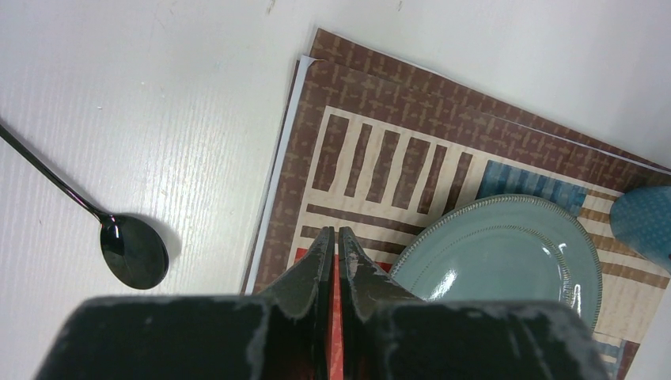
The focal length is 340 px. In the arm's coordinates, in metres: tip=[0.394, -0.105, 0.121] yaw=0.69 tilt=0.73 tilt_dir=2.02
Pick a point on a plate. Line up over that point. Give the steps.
Plate: pixel (506, 249)
Going straight down, the gripper lands at: (306, 192)
Gap right in the picture: about 0.170 m
Gap up in the picture: about -0.057 m
Picture right, in the arm's axes = (cos(yaw), sin(yaw)) = (cos(0.69), sin(0.69)) = (0.771, 0.637)
Picture up, in the arm's axes = (-sin(yaw), cos(yaw)) = (-0.637, 0.771)
Move = gap right * picture right + gap up * picture up = 0.170 * (0.771, 0.637) + (-0.057) * (-0.637, 0.771) = (0.167, 0.064) m
Goal = tip + move = (0.394, -0.105) + (0.167, 0.064) = (0.561, -0.041) m
Distance to move = sqrt(0.167^2 + 0.064^2) = 0.179 m
Lined up before the move (within 0.02 m)? 0.179 >= 0.02, so no
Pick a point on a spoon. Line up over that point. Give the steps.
Spoon: pixel (131, 243)
Going straight down, the gripper lands at: (306, 192)
Gap right in the picture: about -0.117 m
Gap up in the picture: about -0.028 m
Picture right, in the arm's axes = (cos(yaw), sin(yaw)) = (cos(0.69), sin(0.69)) = (0.771, 0.637)
Picture up, in the arm's axes = (-sin(yaw), cos(yaw)) = (-0.637, 0.771)
Move = gap right * picture right + gap up * picture up = -0.117 * (0.771, 0.637) + (-0.028) * (-0.637, 0.771) = (-0.072, -0.096) m
Goal = tip + move = (0.394, -0.105) + (-0.072, -0.096) = (0.322, -0.201) m
Distance to move = sqrt((-0.072)^2 + (-0.096)^2) = 0.120 m
Lined up before the move (within 0.02 m)? 0.120 >= 0.02, so no
